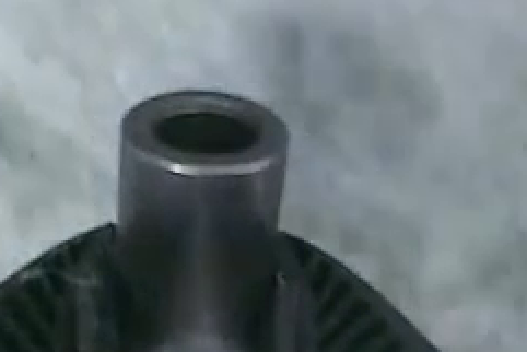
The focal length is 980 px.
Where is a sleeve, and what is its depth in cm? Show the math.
Location: (202, 178)
Opposite edges: (116, 255), (276, 255)
Size in pixels = 276 - 116 = 160 px
Physical size ≈ 1.9 cm
Distance = focal length * physical size / size in pixels = 980 * 1.9 / 160 = 11.6 cm
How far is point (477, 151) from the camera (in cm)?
14.3
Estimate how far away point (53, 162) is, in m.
0.139
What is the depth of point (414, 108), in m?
0.141
